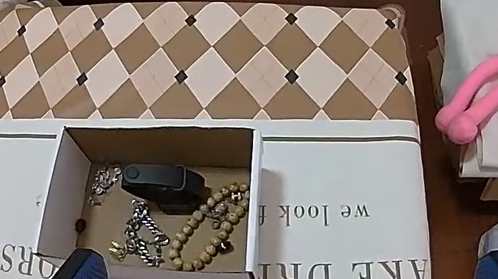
Prompt: Which way should the camera pan to push the black watch near [157, 181] further from the centre of the view, right or left?
A. left B. right
Response: B. right

Prompt: Imagine arms parked at each side of the frame. Which arm, left or right, would need to stretch less to reach the black watch near [157, 181]?
A. left B. right
Response: A. left

